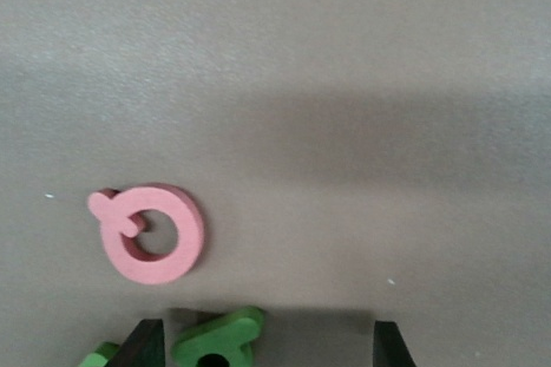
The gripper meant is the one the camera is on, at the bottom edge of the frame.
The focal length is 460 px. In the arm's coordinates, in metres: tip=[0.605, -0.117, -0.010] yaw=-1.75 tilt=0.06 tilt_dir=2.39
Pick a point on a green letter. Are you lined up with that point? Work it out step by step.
Green letter: at (217, 353)
Where the gripper would land: (267, 354)
Gap right in the image ≈ -0.016 m
Gap up in the image ≈ 0.006 m
Image right, in the arm's axes = (cos(yaw), sin(yaw)) = (cos(-1.75), sin(-1.75)) = (-0.178, -0.984)
Image up, in the arm's axes = (-sin(yaw), cos(yaw)) = (0.984, -0.178)
Move = gap right × image right + gap up × image up = -0.016 × (-0.178, -0.984) + 0.006 × (0.984, -0.178) = (0.009, 0.015) m
Goal = tip + move = (0.605, -0.117) + (0.009, 0.015) = (0.614, -0.102) m
Distance to move = √(0.009² + 0.015²) = 0.017 m
Lined up (within 0.02 m)? 0.017 < 0.02, so yes
